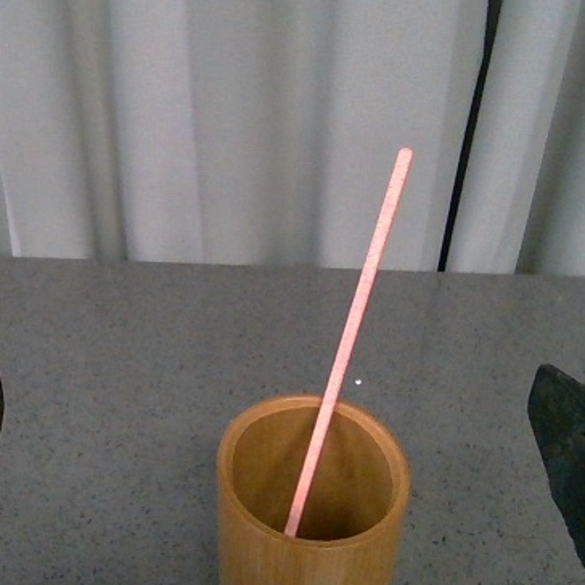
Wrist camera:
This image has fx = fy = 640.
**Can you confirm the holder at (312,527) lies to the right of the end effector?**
yes

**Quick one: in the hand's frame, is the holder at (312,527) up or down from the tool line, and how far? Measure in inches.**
8.9 in down

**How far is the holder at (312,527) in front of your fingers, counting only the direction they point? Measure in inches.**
approximately 5.3 in

